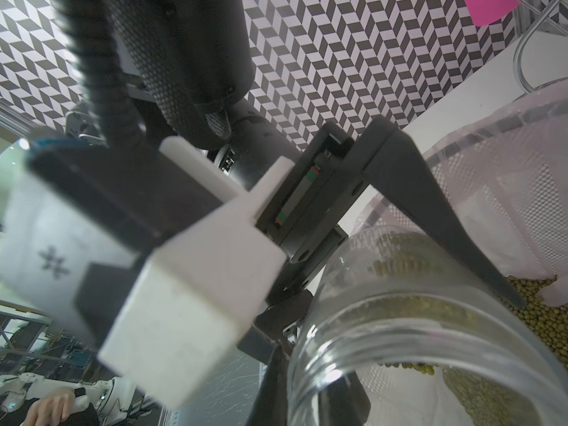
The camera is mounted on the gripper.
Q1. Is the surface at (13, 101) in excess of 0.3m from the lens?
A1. Yes

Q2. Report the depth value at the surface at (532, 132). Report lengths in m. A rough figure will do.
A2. 0.15m

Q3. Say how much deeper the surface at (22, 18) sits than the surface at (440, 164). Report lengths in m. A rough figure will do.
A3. 0.30m

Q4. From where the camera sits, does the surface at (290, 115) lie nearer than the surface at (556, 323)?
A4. No

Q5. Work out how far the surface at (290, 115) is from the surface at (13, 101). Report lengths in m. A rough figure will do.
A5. 0.65m

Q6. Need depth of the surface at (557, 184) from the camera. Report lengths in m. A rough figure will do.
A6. 0.17m

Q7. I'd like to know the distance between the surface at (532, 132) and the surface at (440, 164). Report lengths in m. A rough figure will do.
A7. 0.05m

